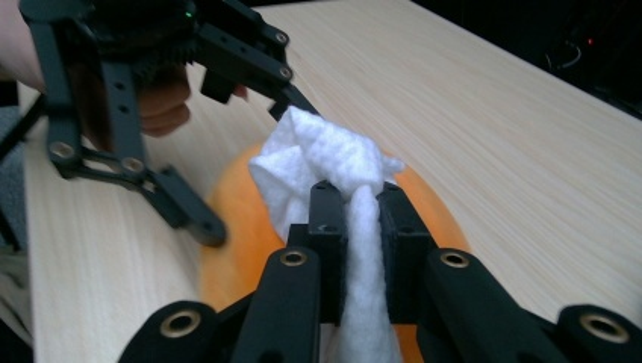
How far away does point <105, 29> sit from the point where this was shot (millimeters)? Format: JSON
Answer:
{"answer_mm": 134}
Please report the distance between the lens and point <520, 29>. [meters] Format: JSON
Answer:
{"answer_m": 1.370}
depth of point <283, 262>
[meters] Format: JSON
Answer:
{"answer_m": 0.067}
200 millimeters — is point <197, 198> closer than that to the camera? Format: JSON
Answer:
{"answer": true}
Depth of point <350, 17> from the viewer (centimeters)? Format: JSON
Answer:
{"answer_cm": 53.3}
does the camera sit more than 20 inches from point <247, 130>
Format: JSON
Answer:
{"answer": false}
